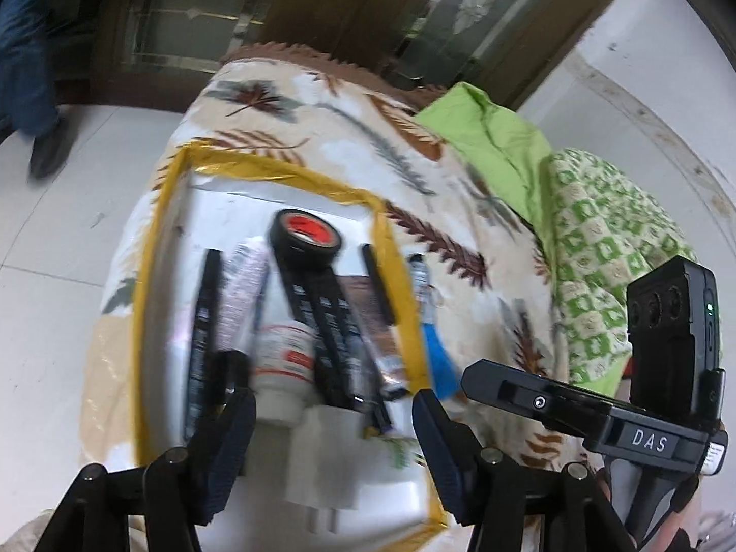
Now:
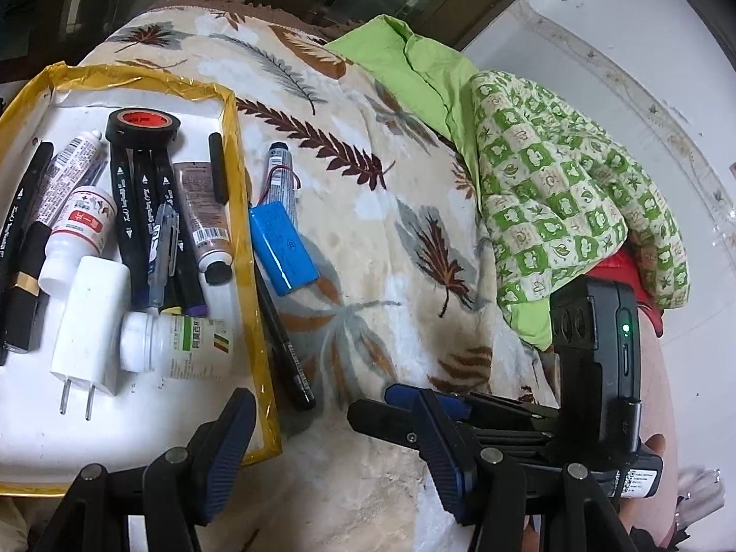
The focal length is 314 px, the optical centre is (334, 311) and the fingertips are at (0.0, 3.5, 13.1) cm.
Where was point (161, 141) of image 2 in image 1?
[333, 260]
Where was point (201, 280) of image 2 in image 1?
[383, 400]
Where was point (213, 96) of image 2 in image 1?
[362, 203]
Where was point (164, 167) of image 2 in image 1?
[335, 287]
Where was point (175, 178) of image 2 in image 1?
[346, 298]
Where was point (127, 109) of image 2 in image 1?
[284, 211]
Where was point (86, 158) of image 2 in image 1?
[260, 271]
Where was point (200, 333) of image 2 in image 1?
[405, 454]
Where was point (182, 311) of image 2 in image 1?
[378, 431]
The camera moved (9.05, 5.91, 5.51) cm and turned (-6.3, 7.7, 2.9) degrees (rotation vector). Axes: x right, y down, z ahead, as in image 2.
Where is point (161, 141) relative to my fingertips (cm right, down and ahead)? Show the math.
Match in image 1: (333, 260)
Lens distortion: too large to triangulate
Estimated depth ≈ 17.8 cm
Right of the camera ≈ -12.5 cm
Down from the camera ≈ -12.3 cm
From the fingertips = (right, down, depth) - fingertips = (-12.5, -12.3, 17.8) - (0.0, 3.5, 13.1) = (-12.5, -15.8, 4.7) cm
Is that point where the fingertips would close? no
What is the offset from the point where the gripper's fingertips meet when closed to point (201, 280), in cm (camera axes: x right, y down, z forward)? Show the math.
Match in image 1: (383, 400)
Lens distortion: too large to triangulate
Estimated depth ≈ 18.4 cm
Right of the camera ≈ -8.3 cm
Down from the camera ≈ -2.0 cm
From the fingertips = (right, down, depth) - fingertips = (-8.3, -2.0, 18.4) - (0.0, 3.5, 13.1) = (-8.3, -5.5, 5.3) cm
Is that point where the fingertips would close? no
